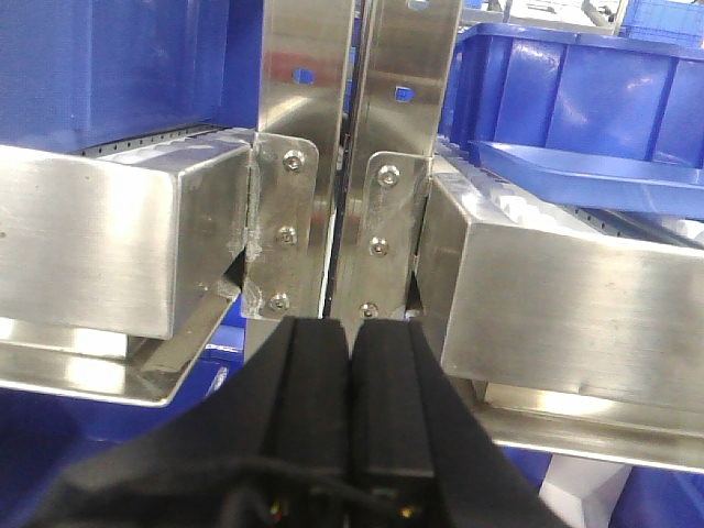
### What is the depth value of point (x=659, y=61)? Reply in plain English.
The scene depth at point (x=659, y=61) is 66.2cm.

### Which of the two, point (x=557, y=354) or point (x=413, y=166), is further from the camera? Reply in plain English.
Of the two, point (x=557, y=354) and point (x=413, y=166), the farther is point (x=413, y=166).

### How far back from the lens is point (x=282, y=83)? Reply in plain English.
Point (x=282, y=83) is at a depth of 30.8cm.

